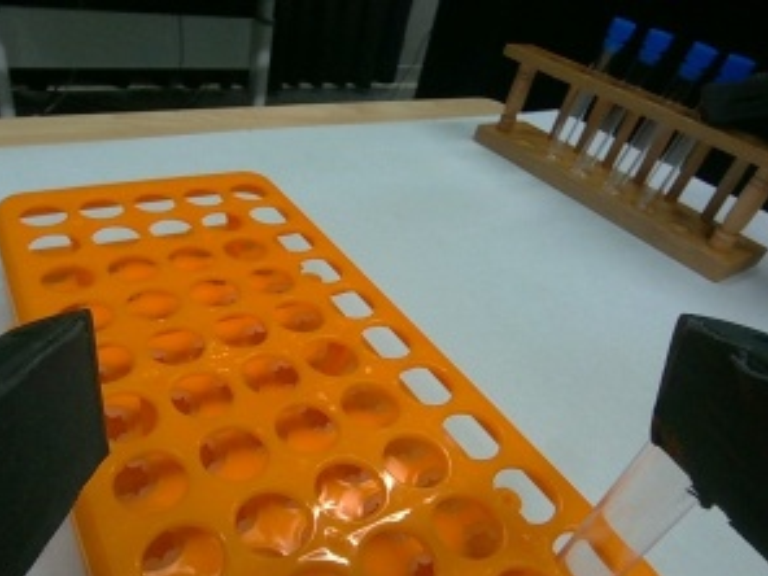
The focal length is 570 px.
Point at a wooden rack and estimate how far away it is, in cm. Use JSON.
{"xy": [704, 242], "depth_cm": 39.8}
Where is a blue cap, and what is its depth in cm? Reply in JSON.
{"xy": [701, 58], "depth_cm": 37.7}
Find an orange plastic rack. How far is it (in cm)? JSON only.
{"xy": [323, 486], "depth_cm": 15.0}
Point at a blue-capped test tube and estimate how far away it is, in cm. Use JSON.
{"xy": [613, 40], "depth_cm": 41.2}
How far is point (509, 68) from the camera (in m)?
1.31
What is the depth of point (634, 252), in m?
0.40
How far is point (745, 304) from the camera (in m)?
0.37
